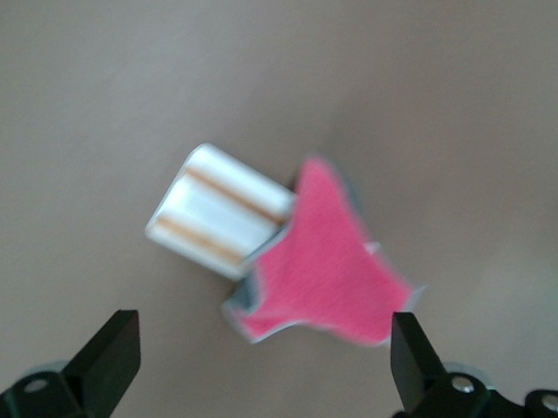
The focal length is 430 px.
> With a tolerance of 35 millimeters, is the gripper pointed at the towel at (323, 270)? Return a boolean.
False
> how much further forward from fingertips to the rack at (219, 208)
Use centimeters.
About 28.7 centimeters.
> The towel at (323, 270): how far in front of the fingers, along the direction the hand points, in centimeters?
Looks like 22.4 centimeters.
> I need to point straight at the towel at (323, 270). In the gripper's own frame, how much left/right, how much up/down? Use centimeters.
It's 3.6 centimeters right and 6.0 centimeters down.
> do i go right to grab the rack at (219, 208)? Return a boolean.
False
